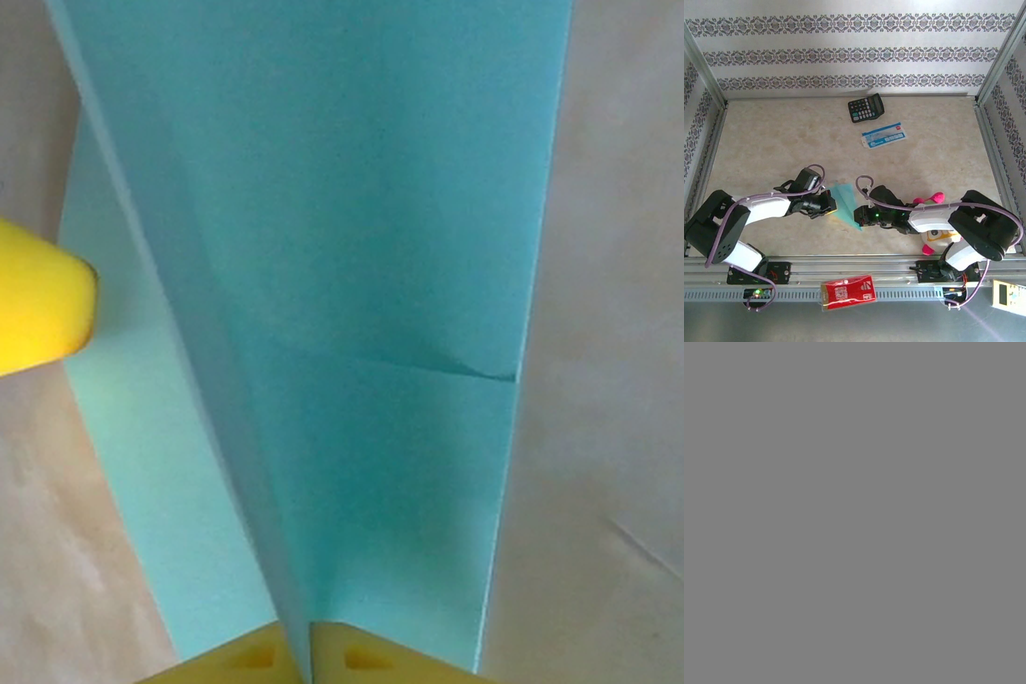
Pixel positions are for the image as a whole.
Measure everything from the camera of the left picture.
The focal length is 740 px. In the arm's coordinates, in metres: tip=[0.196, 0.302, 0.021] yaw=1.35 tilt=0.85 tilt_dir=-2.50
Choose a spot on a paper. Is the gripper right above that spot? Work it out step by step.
Paper: pixel (378, 208)
Where the gripper would land: (365, 640)
Offset right in the image ≈ 0.004 m
Offset up in the image ≈ 0.060 m
Image right, in the arm's axes = (cos(yaw), sin(yaw)) = (cos(1.35), sin(1.35)) = (0.219, 0.976)
Image up, in the arm's axes = (-sin(yaw), cos(yaw)) = (-0.976, 0.219)
Move = offset right · image right + offset up · image up = 0.004 · (0.219, 0.976) + 0.060 · (-0.976, 0.219) = (-0.058, 0.017) m
Goal = tip + move = (0.196, 0.302) + (-0.058, 0.017) = (0.138, 0.319) m
Distance to move = √((-0.058)² + 0.017²) = 0.060 m
Lined up (within 0.02 m)? 0.060 ≥ 0.02, so no
